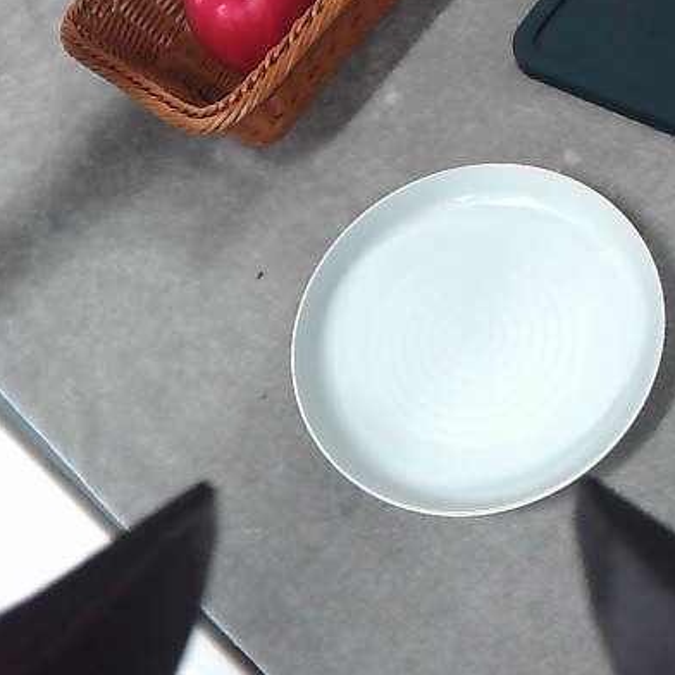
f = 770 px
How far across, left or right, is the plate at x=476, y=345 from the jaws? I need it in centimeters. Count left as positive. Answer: -4.2
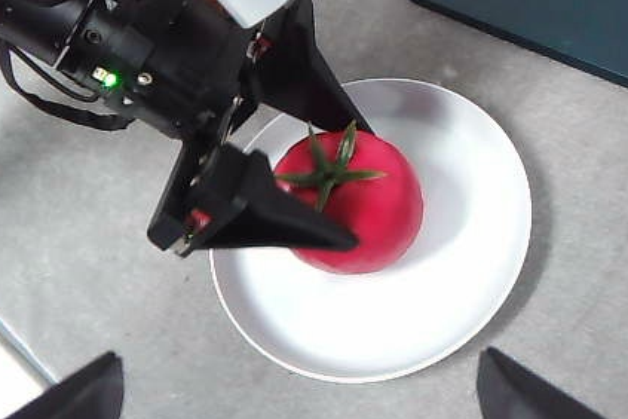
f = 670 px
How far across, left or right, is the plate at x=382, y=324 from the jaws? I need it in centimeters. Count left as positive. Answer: -4.4
